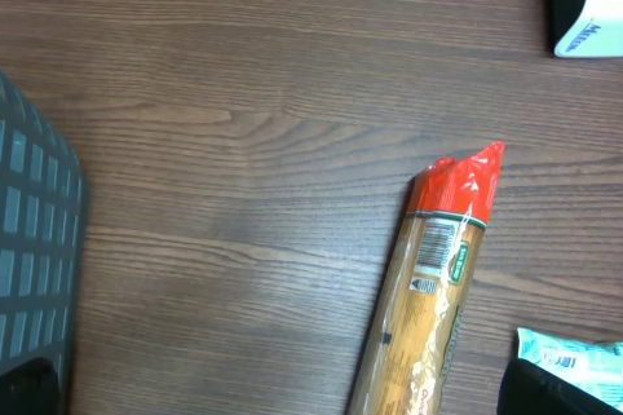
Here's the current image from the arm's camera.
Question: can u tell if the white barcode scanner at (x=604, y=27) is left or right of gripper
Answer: Right!

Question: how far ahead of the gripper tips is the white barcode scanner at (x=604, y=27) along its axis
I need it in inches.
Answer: 12.8 inches in the pointing direction.

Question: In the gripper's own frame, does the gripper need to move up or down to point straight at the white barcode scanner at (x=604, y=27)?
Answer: It's up.

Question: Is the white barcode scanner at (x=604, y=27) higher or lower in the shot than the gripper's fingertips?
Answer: The white barcode scanner at (x=604, y=27) is higher in the shot.

